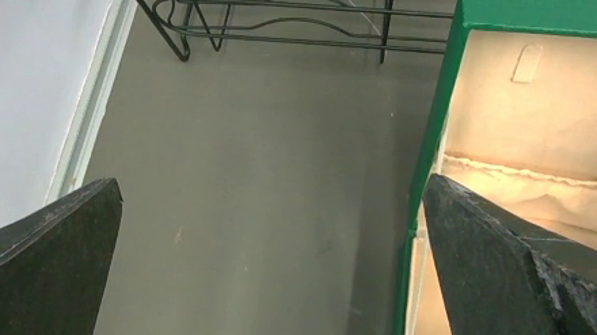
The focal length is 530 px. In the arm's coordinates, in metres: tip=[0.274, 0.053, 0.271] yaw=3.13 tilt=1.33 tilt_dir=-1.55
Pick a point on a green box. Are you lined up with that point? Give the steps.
Green box: pixel (565, 76)
Where the gripper would land if lowered straight down: (317, 305)
Gap right in the picture ≈ 0.123 m
Gap up in the picture ≈ 0.075 m
Picture right, in the arm's axes = (cos(yaw), sin(yaw)) = (cos(3.13), sin(3.13)) = (-1.000, 0.012)
Picture up, in the arm's axes = (-sin(yaw), cos(yaw)) = (-0.012, -1.000)
Move = gap right * picture right + gap up * picture up = 0.123 * (-1.000, 0.012) + 0.075 * (-0.012, -1.000) = (-0.124, -0.074) m
Target = tip + move = (0.274, 0.053) + (-0.124, -0.074) = (0.150, -0.021) m
Length of the move = sqrt((-0.124)^2 + (-0.074)^2) = 0.144 m
Lined up (within 0.02 m)? 0.144 >= 0.02, so no
